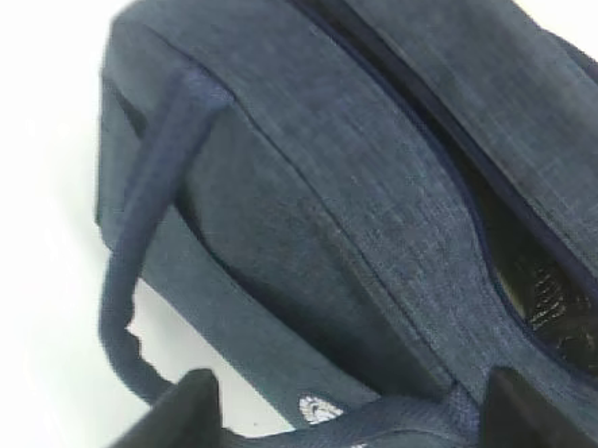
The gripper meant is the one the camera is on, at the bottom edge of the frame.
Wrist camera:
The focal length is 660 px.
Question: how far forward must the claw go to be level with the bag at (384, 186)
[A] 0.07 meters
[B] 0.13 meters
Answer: A

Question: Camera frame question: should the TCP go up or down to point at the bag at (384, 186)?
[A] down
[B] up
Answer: B

